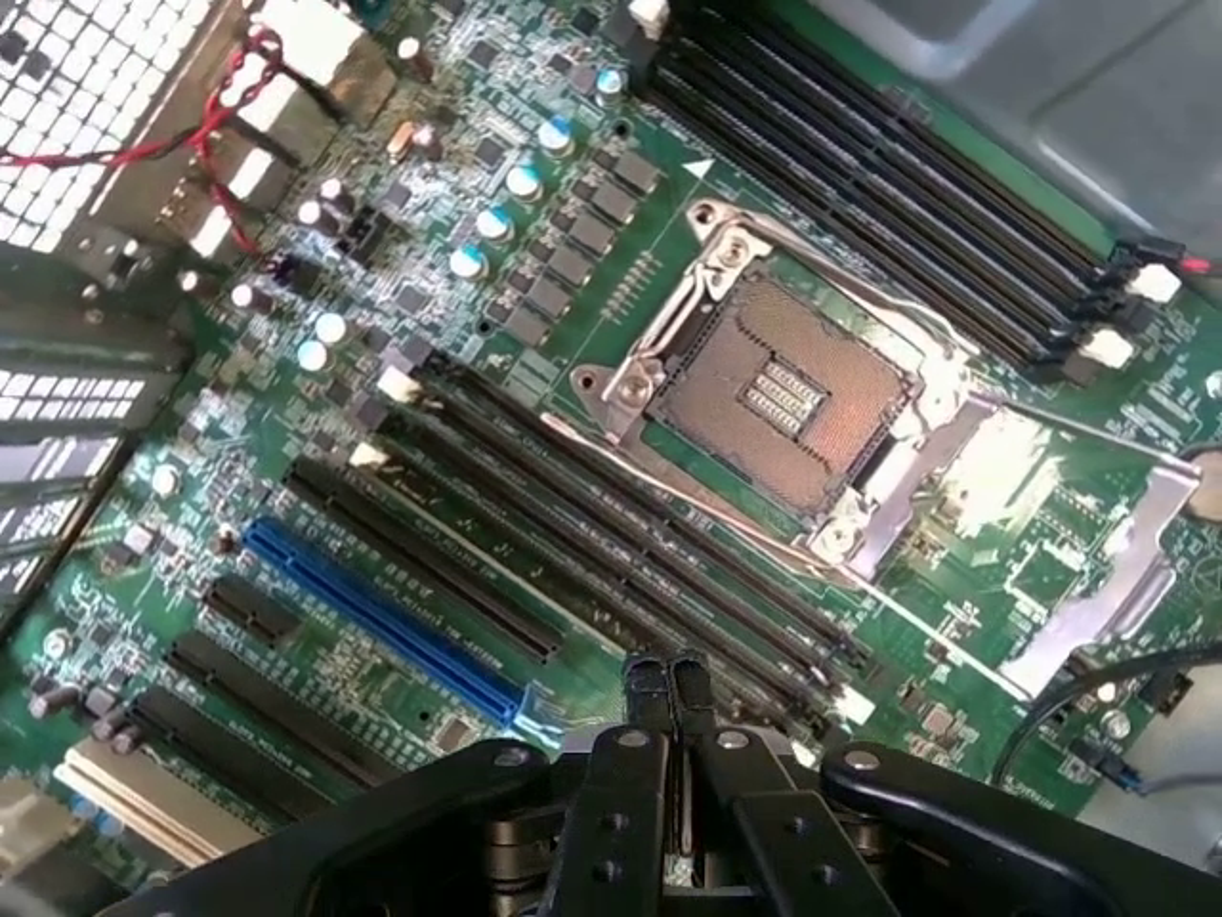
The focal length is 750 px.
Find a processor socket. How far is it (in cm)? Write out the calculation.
Location: (785, 392)
Opposite edges: (699, 338), (870, 456)
Size in pixels = √((870 − 699)² + (456 − 338)²) = 208 px
Real size ≈ 5.8 cm
Distance = focal length × real size / size in pixels = 750 × 5.8 / 208 = 20.9 cm
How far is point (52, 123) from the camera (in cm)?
15.3
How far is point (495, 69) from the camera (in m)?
0.206
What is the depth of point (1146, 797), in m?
0.215
